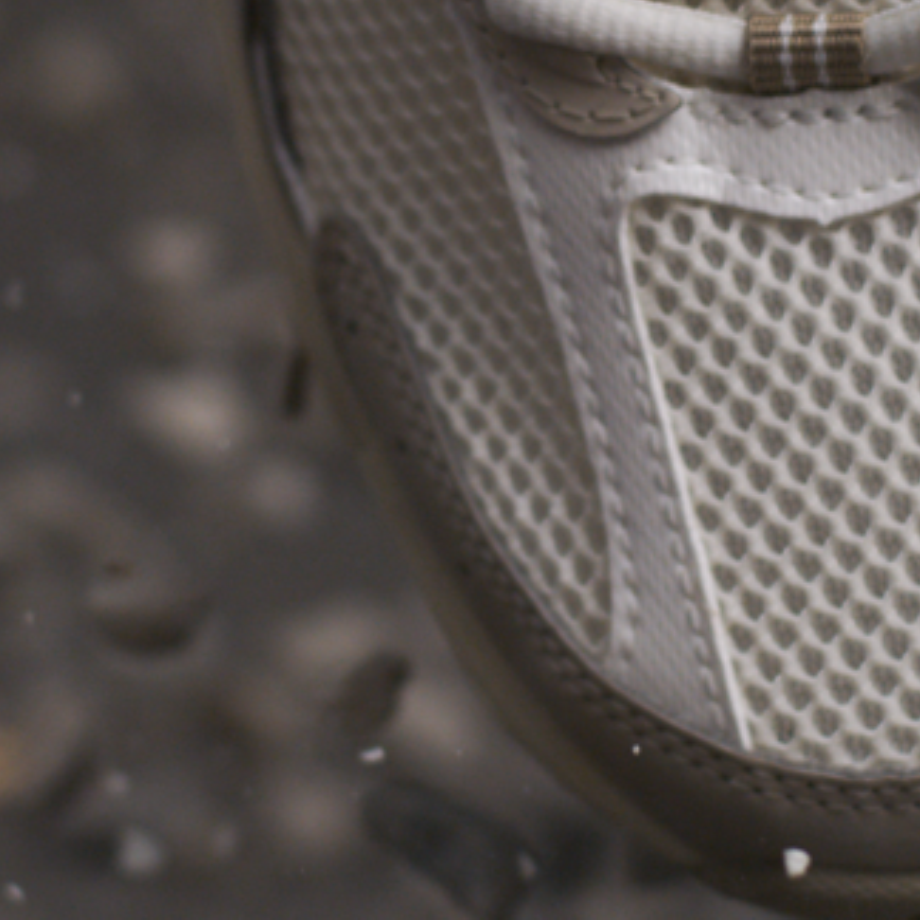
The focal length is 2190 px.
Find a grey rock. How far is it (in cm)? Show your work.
Location: (146, 603)
Endpoints: (95, 580), (197, 626)
Size in the image = sqrt((197 - 95)^2 + (626 - 580)^2) = 112 px
Real size: about 1.4 cm
Depth = focal length * real size / size in the image = 2190 * 1.4 / 112 = 27.4 cm
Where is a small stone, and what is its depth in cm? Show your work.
Location: (194, 413)
Endpoints: (129, 398), (256, 427)
Size in the image = sqrt((256 - 129)^2 + (427 - 398)^2) = 130 px
Real size: about 1.7 cm
Depth = focal length * real size / size in the image = 2190 * 1.7 / 130 = 28.6 cm
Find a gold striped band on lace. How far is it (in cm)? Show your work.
Location: (807, 52)
Endpoints: (751, 58), (864, 49)
Size in the image = sqrt((864 - 751)^2 + (58 - 49)^2) = 113 px
Real size: about 1.2 cm
Depth = focal length * real size / size in the image = 2190 * 1.2 / 113 = 23.3 cm
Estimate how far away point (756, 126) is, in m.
0.227
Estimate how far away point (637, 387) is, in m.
0.235
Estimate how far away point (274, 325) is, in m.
0.278
